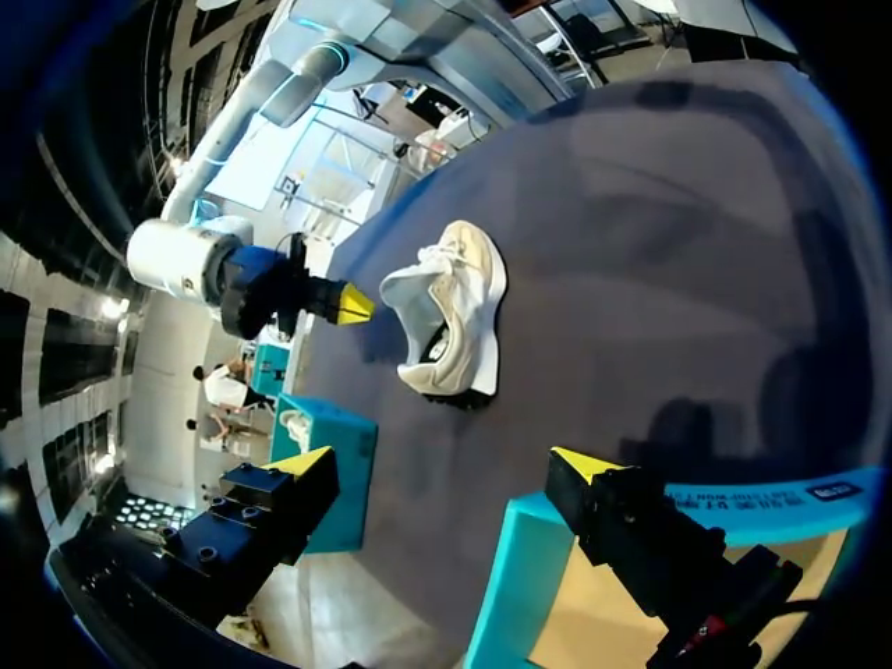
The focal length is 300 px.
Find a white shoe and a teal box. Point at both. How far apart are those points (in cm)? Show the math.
White shoe: at (443, 298), depth ≈ 35.3 cm
Teal box: at (271, 361), depth ≈ 144.4 cm
Offset in the image plane ≈ 97.6 cm
Depth offset = 144.4 − 35.3 = 109.1 cm
Straight-line distance = √(offset in the image plane² + depth offset²) = √(97.6² + 109.1²) = 146.4 cm
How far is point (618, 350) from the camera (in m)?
0.272
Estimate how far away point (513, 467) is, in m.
0.328
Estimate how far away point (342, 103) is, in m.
2.530
